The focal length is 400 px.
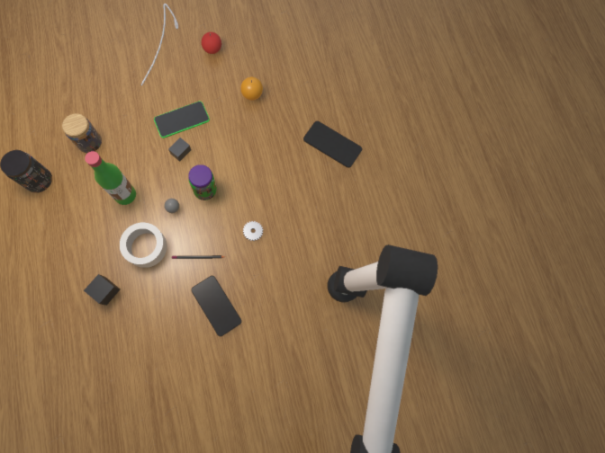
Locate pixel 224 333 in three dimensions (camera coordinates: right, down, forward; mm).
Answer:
(-193, 267, 975)

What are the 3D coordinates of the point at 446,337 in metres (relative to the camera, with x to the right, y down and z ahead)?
(0.361, 0.282, 1.048)

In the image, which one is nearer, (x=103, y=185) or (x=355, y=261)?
(x=103, y=185)

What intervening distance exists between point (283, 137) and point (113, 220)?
522mm

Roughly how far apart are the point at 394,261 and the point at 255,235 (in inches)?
21.27

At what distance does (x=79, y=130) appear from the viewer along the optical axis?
3.202ft

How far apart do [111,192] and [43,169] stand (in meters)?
0.217

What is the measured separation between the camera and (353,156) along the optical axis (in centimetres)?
114.7

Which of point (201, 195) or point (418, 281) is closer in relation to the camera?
point (418, 281)

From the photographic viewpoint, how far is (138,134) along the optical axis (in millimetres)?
1099

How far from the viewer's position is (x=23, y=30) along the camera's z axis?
114.7 cm

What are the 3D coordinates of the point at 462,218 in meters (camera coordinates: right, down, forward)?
(0.437, -0.021, 1.143)

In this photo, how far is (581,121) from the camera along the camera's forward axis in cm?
127.3

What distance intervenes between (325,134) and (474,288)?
577 millimetres

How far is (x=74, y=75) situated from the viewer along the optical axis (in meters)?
1.126

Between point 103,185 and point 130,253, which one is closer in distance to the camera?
point 103,185

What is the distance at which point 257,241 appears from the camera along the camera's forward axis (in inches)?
41.60

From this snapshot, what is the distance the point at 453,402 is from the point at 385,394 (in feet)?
1.565

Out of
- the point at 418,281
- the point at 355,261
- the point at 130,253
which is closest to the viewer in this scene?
the point at 418,281

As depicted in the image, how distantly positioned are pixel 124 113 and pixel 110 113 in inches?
1.62

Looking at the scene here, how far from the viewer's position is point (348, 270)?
0.939m

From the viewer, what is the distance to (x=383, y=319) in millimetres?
614

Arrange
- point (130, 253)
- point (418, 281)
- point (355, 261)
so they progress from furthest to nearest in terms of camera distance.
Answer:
point (355, 261) > point (130, 253) > point (418, 281)
